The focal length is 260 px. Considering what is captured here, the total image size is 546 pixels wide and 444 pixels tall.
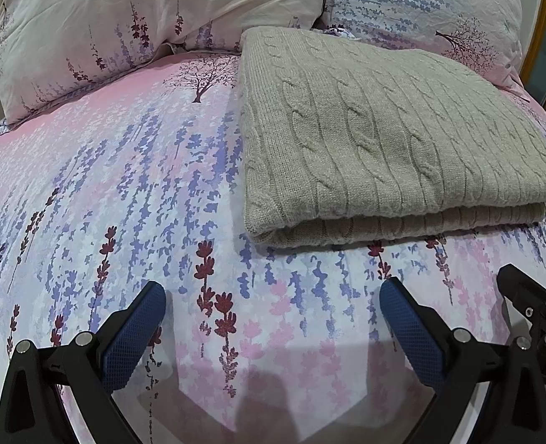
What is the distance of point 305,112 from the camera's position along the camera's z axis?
111mm

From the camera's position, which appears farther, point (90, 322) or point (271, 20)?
point (271, 20)

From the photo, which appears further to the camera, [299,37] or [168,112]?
[168,112]

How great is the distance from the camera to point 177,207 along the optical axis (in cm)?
13.4

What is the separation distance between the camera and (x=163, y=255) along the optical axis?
0.12 m

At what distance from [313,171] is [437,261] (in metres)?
0.08

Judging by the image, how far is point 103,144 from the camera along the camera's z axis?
0.18m

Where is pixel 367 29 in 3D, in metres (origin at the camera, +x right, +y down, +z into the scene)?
(0.124, -0.248, 0.248)

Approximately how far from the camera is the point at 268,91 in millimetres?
118

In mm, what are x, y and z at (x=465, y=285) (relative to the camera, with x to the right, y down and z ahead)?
(102, 36, 106)

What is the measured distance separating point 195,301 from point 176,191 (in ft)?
0.22

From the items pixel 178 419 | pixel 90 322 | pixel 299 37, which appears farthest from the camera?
pixel 299 37

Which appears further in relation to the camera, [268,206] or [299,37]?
[299,37]

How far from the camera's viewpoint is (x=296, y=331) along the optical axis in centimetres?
10.0

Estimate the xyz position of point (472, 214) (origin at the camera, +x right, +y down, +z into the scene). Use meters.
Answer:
(0.117, -0.002, 0.118)

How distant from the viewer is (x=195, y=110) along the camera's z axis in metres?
0.18

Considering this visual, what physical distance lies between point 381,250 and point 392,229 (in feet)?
0.04

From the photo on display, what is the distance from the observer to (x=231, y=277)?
11.3cm

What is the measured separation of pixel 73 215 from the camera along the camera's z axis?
0.14 metres

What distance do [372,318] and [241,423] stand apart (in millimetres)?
71

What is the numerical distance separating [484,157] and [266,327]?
14.4cm

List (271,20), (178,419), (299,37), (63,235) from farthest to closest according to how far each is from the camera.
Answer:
(271,20) > (299,37) > (63,235) > (178,419)

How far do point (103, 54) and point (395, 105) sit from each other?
318 millimetres
